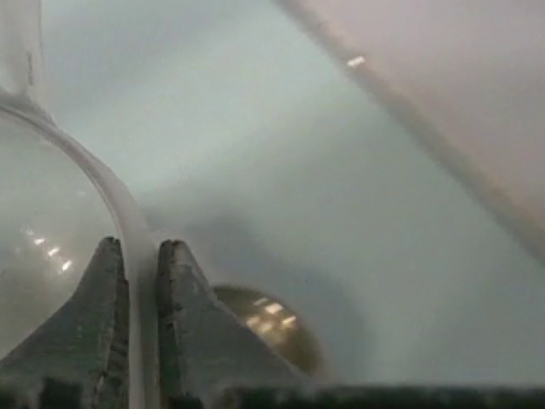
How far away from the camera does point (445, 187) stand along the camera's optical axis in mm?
665

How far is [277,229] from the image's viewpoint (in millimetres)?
626

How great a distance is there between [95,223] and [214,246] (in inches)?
19.31

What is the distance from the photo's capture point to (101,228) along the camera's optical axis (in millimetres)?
123

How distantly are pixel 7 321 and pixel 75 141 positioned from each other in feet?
1.789

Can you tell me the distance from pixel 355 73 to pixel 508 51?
16.5 centimetres

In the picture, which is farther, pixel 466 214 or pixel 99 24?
pixel 99 24

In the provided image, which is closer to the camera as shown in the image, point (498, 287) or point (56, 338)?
point (56, 338)

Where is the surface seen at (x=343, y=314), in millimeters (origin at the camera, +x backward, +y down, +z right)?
(-600, 86, 53)

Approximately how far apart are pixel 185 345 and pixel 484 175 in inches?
24.21

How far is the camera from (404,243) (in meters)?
0.636

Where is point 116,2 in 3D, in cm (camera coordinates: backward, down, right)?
(-71.9, -20.5, -15.9)

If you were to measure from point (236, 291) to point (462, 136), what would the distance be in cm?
25.7

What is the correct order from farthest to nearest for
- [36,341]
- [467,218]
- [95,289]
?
[467,218] > [95,289] > [36,341]

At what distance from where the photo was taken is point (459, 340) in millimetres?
603

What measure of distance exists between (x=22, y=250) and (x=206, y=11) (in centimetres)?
64.2

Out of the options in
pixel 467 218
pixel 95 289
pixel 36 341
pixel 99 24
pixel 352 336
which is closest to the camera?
pixel 36 341

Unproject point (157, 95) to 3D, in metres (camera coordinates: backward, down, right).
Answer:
(-0.673, -0.101, -0.109)

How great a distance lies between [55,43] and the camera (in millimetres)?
687

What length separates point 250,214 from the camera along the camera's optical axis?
629 mm

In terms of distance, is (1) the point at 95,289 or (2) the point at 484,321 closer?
(1) the point at 95,289

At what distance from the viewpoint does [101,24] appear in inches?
27.69

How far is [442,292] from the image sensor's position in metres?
0.620
